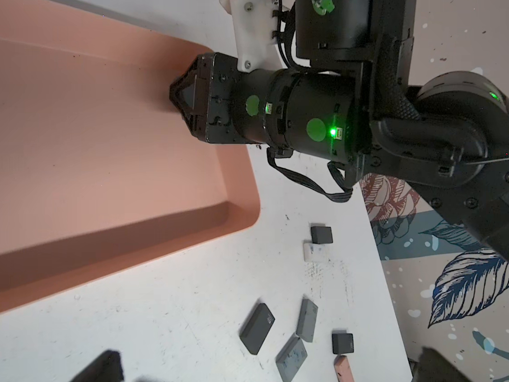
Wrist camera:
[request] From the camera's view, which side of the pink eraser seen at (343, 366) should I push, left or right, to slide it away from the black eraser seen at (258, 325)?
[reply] left
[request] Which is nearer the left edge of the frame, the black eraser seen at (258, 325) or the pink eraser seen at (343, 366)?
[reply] the black eraser
